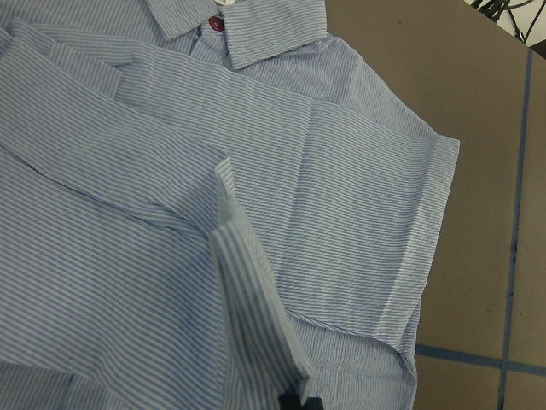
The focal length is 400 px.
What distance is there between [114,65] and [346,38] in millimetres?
218

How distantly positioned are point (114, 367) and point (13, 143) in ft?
0.489

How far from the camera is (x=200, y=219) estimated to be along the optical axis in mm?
272

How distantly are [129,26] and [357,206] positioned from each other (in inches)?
9.26

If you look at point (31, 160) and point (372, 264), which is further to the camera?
point (372, 264)

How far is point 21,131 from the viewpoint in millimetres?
241

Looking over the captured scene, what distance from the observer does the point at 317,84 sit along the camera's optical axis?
0.359 m

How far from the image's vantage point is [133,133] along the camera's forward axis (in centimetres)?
27.4

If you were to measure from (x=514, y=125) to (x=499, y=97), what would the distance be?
0.128 ft

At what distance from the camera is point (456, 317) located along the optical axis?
15.88 inches

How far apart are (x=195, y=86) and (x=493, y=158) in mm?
354

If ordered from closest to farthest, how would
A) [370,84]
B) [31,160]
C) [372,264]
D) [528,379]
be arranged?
[31,160] → [372,264] → [370,84] → [528,379]

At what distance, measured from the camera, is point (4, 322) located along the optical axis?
0.753 ft

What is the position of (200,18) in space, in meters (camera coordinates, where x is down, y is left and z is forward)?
(-0.146, 0.057, 0.307)

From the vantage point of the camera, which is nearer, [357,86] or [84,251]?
[84,251]

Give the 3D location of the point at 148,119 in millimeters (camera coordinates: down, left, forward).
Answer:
(-62, 88, 280)

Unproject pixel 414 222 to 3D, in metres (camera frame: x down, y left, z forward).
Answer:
(0.014, -0.131, 0.370)

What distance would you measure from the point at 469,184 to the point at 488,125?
84 millimetres

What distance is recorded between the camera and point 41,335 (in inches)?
9.29

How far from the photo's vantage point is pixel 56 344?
0.238 meters

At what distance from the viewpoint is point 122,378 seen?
242 millimetres

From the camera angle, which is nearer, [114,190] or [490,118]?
[114,190]

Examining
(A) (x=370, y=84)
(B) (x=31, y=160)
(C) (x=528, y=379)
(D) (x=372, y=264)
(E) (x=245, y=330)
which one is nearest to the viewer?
(E) (x=245, y=330)
